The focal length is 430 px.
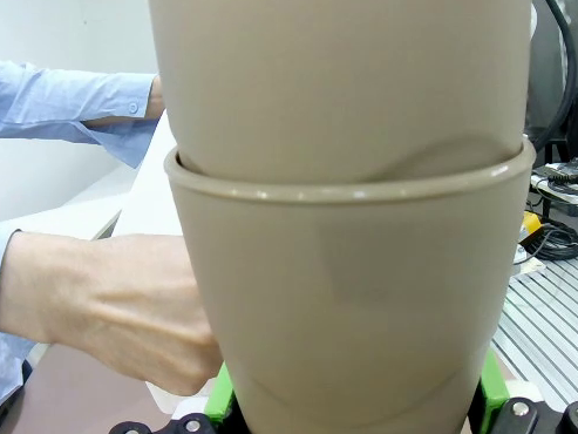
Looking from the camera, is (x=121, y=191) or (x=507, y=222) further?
(x=121, y=191)

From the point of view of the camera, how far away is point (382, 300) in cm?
6.7

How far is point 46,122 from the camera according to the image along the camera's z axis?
1.755ft

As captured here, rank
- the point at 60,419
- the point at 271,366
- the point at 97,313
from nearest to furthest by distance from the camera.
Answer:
the point at 271,366
the point at 97,313
the point at 60,419

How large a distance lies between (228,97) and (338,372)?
5.2cm

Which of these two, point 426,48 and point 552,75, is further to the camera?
point 552,75

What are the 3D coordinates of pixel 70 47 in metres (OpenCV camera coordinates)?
(-1.570, -1.209, 2.601)

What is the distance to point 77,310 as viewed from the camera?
206mm

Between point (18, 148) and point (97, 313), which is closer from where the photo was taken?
point (97, 313)

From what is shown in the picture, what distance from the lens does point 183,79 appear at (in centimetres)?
6.4

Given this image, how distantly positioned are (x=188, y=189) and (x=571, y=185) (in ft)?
3.927

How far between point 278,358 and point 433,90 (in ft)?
0.180

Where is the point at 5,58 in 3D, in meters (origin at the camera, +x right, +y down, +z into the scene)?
(-1.511, -0.841, 1.786)

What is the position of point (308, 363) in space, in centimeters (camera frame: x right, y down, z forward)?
(0.4, 2.7, 7.6)

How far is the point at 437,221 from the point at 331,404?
4.5cm

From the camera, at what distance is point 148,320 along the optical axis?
7.97 inches

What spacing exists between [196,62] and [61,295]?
19.4cm

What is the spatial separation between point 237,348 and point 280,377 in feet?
0.035

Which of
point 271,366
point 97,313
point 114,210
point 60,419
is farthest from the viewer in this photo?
point 114,210

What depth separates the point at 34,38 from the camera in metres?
2.088

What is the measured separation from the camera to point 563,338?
1.944 ft

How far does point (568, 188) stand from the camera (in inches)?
38.05

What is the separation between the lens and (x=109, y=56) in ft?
9.946
